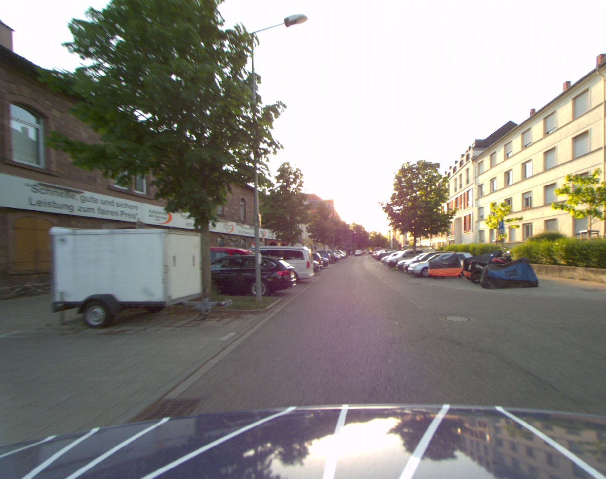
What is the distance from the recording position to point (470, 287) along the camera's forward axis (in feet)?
40.7

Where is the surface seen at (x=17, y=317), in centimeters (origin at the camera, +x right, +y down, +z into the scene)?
(-716, 204, 872)

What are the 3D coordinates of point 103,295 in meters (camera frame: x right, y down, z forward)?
(-4.07, 1.20, 6.88)

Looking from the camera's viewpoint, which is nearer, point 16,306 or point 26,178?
point 16,306

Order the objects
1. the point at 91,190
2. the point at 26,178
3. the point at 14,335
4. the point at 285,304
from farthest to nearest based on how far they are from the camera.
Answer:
the point at 91,190 > the point at 26,178 > the point at 285,304 > the point at 14,335

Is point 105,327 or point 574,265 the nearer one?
point 105,327

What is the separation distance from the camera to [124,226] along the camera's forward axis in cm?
1534

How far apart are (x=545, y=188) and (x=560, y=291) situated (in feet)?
63.1

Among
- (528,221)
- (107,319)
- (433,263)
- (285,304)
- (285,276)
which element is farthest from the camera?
(528,221)

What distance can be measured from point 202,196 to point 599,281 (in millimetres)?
15369

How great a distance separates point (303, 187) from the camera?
71.3ft

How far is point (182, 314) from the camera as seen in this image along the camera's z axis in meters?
7.49

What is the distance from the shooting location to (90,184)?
13862 mm

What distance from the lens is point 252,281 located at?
1070 cm

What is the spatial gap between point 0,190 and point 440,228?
2313cm

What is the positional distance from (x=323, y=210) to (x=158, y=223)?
104ft

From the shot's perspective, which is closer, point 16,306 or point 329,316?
point 329,316

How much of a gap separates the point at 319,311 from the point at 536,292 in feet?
28.3

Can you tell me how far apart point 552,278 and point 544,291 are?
4.39 m

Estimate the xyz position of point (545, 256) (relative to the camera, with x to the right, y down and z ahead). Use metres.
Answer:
(12.83, 0.85, 13.98)

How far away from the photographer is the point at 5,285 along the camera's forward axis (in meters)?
10.8

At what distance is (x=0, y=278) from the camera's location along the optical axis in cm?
1066

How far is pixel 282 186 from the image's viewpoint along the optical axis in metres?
21.5
